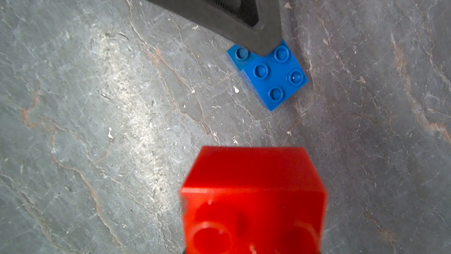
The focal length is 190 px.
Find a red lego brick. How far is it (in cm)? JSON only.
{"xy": [271, 231], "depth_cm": 5.4}
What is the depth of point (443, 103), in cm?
18.2
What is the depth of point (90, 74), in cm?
13.9
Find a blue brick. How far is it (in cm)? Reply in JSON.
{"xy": [274, 73], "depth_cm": 12.7}
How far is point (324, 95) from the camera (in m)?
0.165
